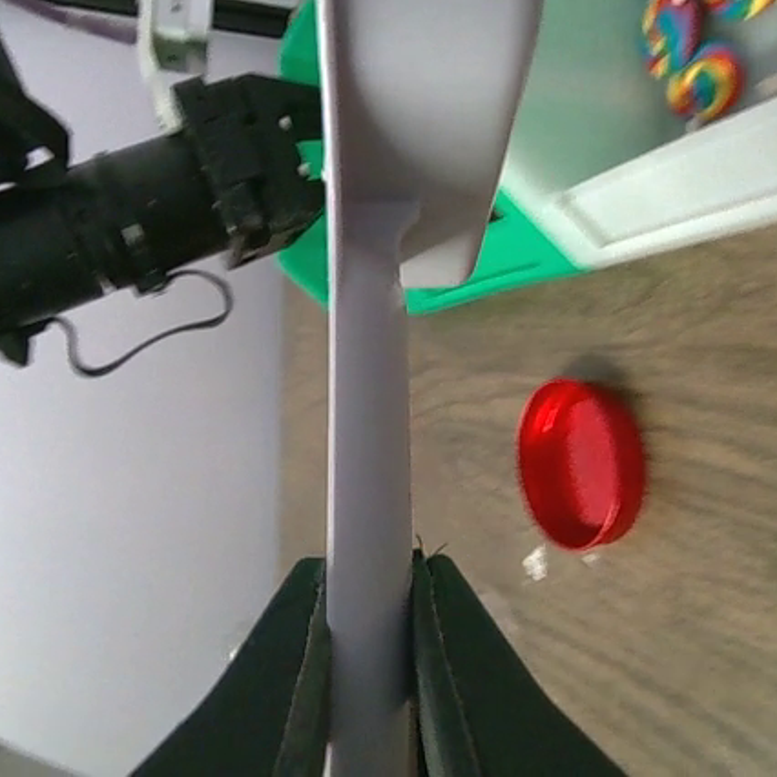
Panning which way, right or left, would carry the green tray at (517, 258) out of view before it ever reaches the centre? left
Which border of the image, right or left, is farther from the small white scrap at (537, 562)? left
